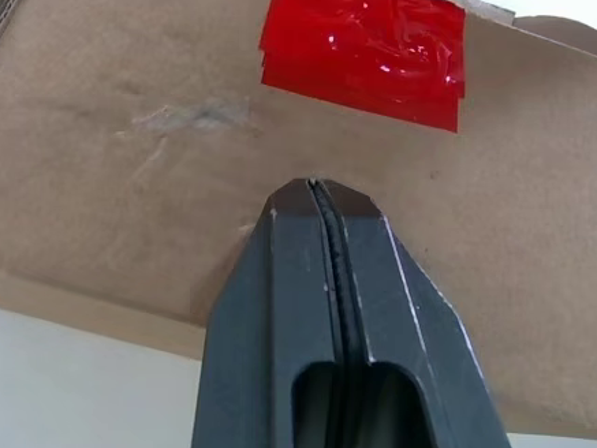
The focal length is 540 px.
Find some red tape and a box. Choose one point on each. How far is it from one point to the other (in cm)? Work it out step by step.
Red tape: at (357, 40), depth ≈ 12.1 cm
Box: at (84, 179), depth ≈ 9.7 cm
Difference across the image ≈ 6.1 cm
Depth difference = 12.1 − 9.7 = 2.4 cm
Total distance = √(difference across the image² + depth difference²) = √(6.1² + 2.4²) = 6.6 cm
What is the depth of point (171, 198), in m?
0.100
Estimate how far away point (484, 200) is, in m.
0.114
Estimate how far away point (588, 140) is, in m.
0.127
